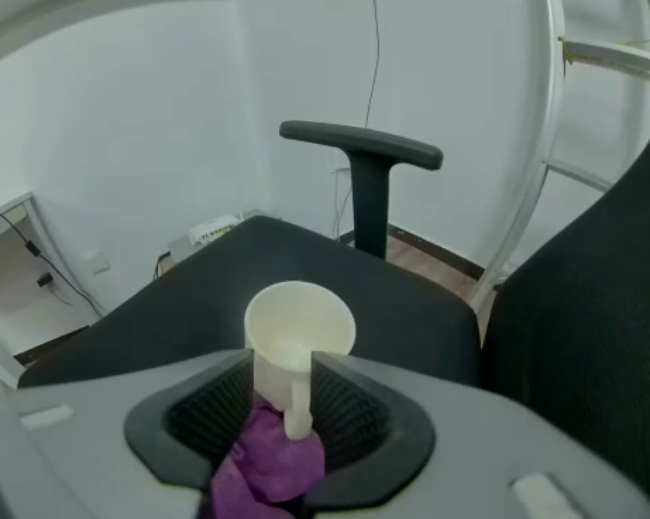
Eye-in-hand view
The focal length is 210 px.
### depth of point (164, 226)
688 mm.

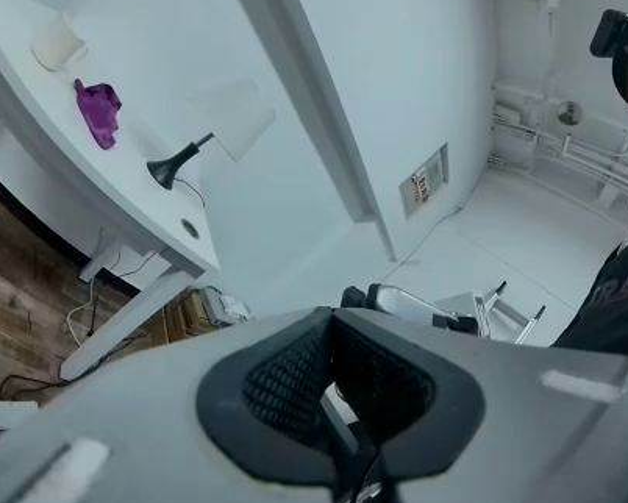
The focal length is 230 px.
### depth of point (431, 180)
1667 mm.

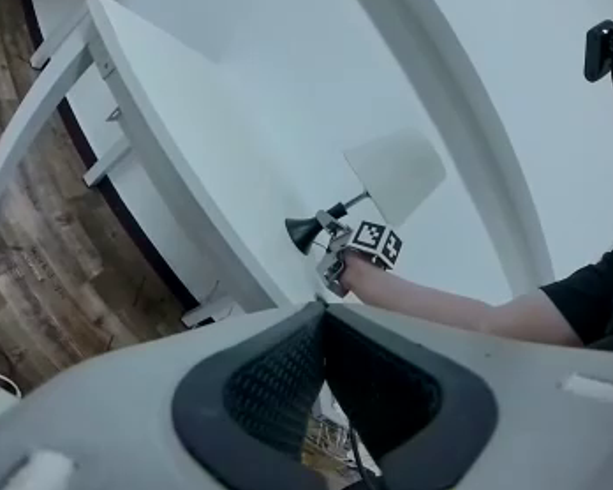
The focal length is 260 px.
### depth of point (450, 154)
861 mm.

